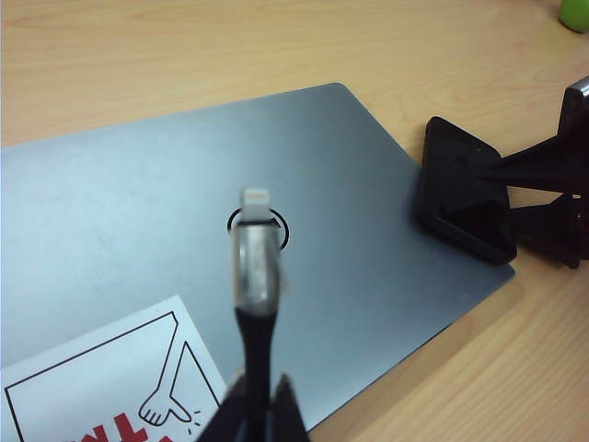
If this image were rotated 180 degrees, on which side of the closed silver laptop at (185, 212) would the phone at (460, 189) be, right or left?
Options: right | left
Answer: left
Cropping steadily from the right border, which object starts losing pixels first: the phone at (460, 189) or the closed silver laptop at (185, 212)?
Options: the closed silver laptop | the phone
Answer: the phone
